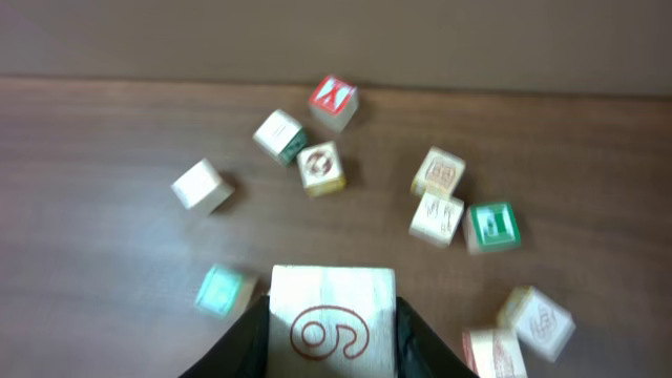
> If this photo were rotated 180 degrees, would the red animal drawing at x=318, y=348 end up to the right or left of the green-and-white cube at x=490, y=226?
right
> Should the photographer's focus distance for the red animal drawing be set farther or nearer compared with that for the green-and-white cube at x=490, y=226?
nearer
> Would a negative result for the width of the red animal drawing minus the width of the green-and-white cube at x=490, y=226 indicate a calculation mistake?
no
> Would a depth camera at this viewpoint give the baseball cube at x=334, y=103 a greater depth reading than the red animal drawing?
yes
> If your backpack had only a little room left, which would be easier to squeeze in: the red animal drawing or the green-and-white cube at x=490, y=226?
the red animal drawing
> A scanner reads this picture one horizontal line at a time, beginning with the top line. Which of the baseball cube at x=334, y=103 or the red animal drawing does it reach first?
the baseball cube
